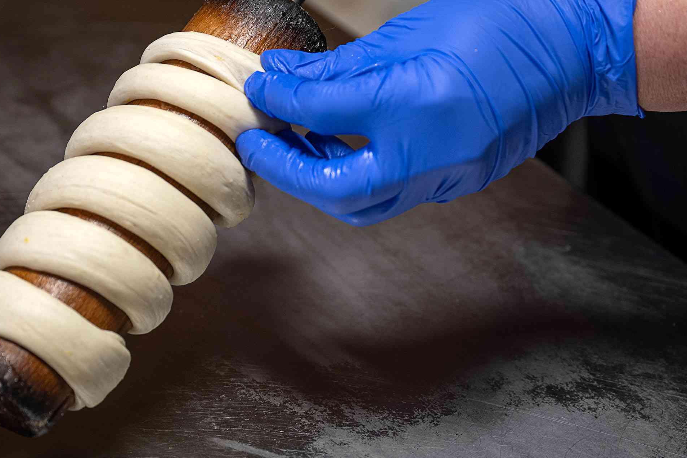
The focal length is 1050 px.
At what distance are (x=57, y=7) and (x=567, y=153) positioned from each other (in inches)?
31.0

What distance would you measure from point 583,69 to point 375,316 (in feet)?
0.79

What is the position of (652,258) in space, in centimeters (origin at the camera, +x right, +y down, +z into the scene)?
(26, 2, 89)

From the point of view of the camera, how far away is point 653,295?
846 mm

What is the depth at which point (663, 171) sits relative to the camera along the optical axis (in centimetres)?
96

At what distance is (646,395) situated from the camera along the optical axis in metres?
0.75

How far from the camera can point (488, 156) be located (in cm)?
70

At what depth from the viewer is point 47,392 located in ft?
2.00

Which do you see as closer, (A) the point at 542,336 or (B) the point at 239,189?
(B) the point at 239,189

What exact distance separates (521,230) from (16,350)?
0.46m

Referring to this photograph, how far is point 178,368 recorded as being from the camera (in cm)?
76

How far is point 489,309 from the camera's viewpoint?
82 centimetres

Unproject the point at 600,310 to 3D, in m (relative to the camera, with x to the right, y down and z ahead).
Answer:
(0.20, 0.06, 0.83)

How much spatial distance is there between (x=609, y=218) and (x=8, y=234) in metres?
0.53

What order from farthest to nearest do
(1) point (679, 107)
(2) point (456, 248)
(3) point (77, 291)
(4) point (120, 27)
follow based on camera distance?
(4) point (120, 27), (2) point (456, 248), (1) point (679, 107), (3) point (77, 291)

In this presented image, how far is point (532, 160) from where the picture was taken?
1029 mm

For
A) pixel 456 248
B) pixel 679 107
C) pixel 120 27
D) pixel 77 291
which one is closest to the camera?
pixel 77 291

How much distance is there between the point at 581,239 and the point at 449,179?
0.24 m

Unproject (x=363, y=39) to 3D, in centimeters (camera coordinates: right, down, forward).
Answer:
(1, -13, 72)

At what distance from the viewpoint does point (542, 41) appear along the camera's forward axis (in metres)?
0.71

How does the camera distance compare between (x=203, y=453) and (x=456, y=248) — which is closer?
(x=203, y=453)

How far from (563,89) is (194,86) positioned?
256 millimetres
